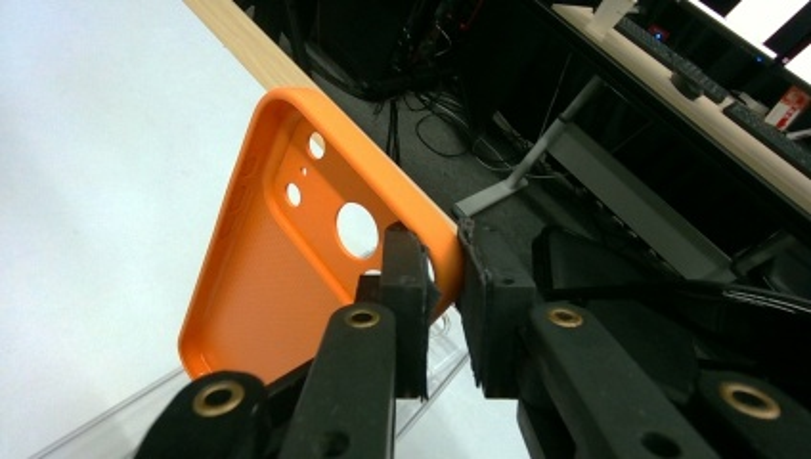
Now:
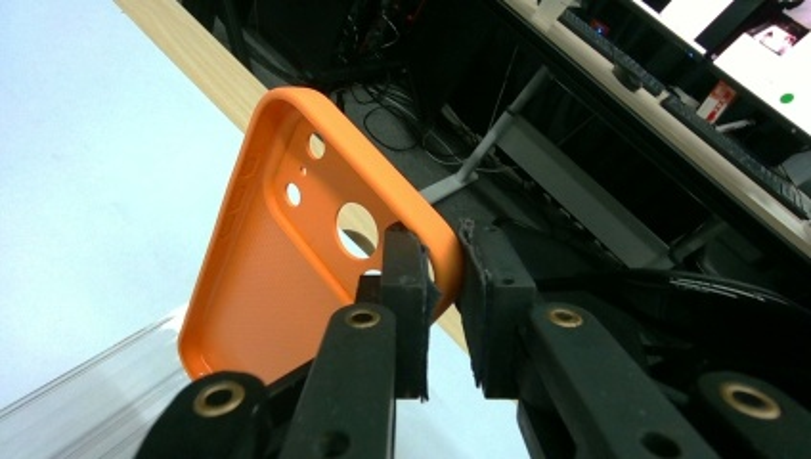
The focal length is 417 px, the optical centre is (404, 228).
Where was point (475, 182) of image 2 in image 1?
[525, 189]
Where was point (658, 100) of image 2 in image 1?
[721, 107]
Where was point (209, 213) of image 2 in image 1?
hidden
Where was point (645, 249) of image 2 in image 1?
[704, 260]
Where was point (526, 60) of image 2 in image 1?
[580, 67]
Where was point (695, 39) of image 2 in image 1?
[764, 43]
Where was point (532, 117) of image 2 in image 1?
[585, 124]
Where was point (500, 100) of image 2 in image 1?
[551, 107]
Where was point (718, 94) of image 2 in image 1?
[790, 100]
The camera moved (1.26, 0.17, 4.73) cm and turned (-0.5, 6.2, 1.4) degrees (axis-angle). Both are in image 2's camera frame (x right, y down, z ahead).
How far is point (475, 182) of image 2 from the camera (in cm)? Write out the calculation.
In image 1: (525, 189)
Lens distortion: small
Corrected for the turn = (525, 189) rotated by (0.5, -6.2, -1.4) degrees = (476, 184)
Parallax in y = 184 - 182 = 2 px, too small to triangulate
Estimated depth ~ 188.3 cm
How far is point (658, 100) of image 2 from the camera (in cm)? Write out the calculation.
In image 1: (721, 107)
Lens distortion: small
Corrected for the turn = (721, 107) rotated by (0.5, -6.2, -1.4) degrees = (653, 105)
Parallax in x = 653 - 658 = -5 px, too small to triangulate
Estimated depth ~ 113.8 cm
